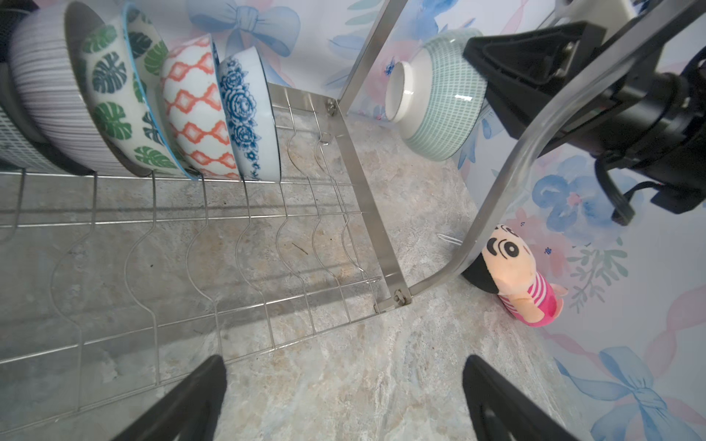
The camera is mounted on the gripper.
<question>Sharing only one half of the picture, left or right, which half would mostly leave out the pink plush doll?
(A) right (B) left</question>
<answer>B</answer>
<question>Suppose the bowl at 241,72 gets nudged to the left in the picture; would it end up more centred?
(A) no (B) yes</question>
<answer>A</answer>
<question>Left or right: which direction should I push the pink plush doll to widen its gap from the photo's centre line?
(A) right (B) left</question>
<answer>A</answer>
